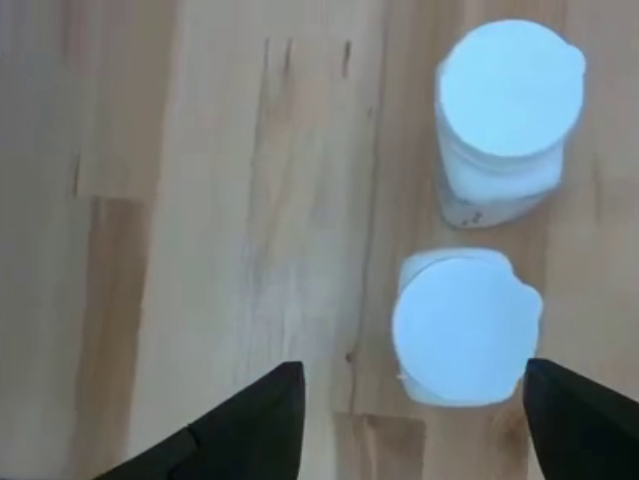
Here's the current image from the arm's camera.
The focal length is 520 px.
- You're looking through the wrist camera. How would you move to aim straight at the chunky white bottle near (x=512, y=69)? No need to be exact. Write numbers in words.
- three centimetres right, then six centimetres up
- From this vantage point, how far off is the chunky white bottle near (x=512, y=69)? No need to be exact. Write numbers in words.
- fourteen centimetres
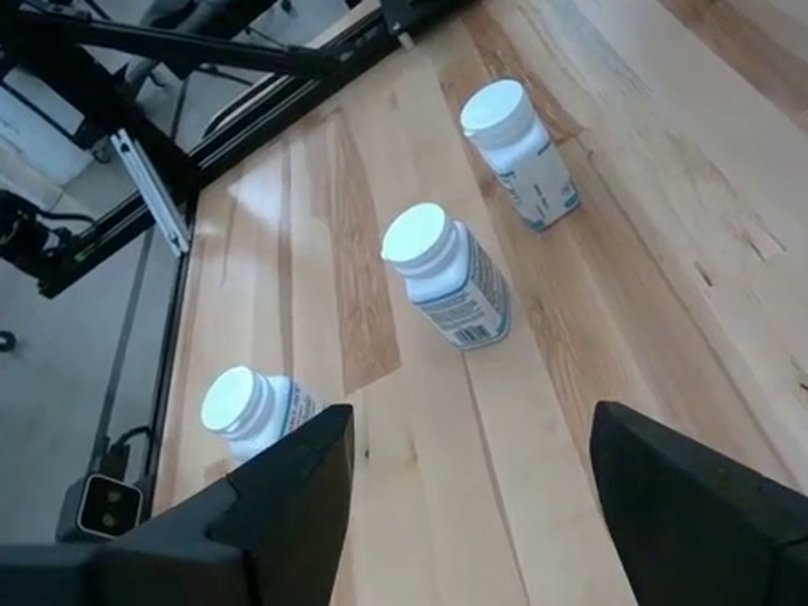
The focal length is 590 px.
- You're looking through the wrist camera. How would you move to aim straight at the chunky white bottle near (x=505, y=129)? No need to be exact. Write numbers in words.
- four centimetres right, then five centimetres up
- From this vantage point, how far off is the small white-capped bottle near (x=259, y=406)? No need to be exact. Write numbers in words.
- thirty-three centimetres
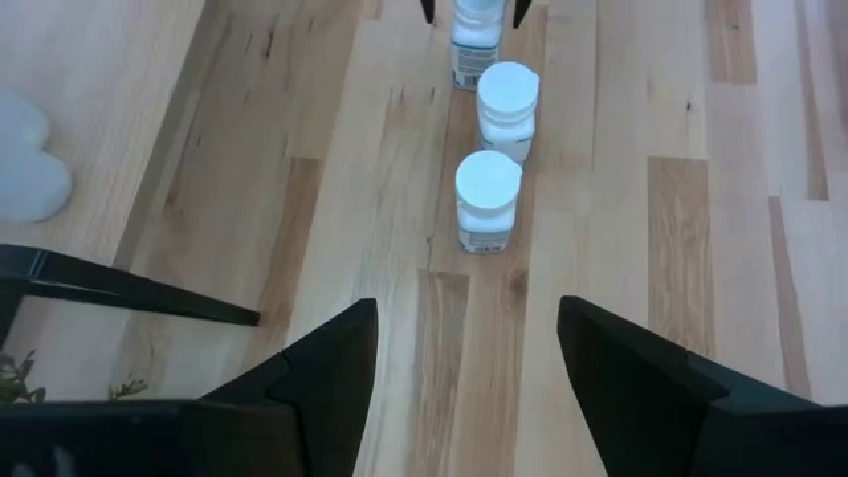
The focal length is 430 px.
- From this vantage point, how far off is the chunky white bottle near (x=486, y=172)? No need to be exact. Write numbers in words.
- twenty-six centimetres
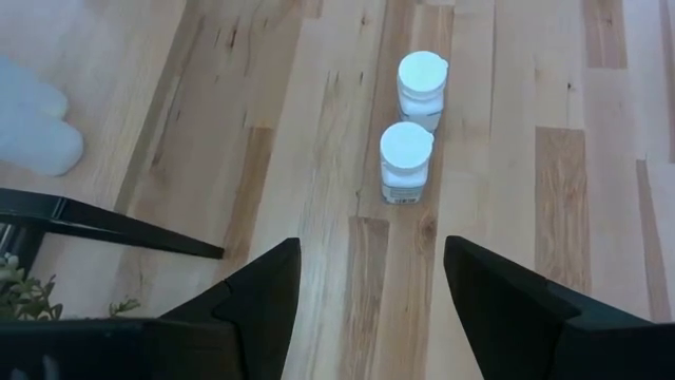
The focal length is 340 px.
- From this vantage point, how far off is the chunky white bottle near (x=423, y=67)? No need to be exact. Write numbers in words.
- twenty-eight centimetres
